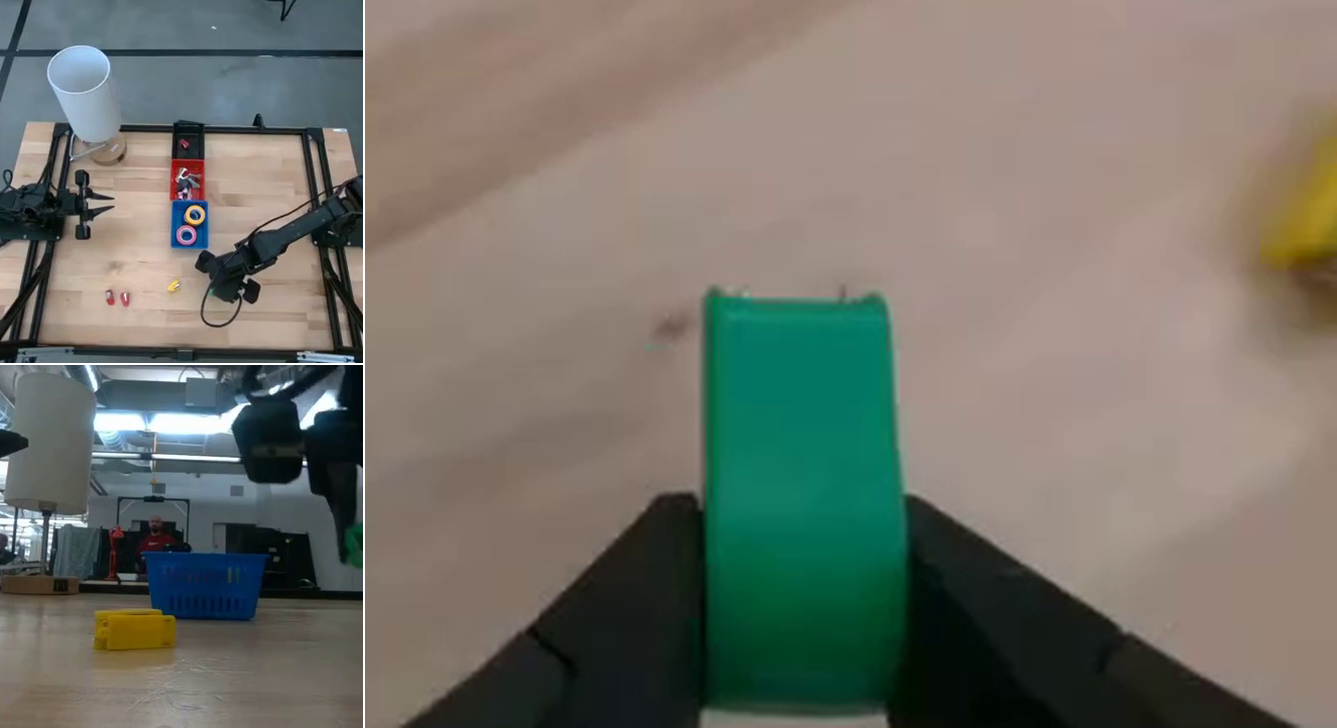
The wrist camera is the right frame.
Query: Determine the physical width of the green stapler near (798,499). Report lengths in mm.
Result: Approximately 17 millimeters.
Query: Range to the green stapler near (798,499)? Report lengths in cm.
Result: I'd say 9.2 centimeters.
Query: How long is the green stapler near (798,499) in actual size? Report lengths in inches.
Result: It comes to about 1.4 inches.
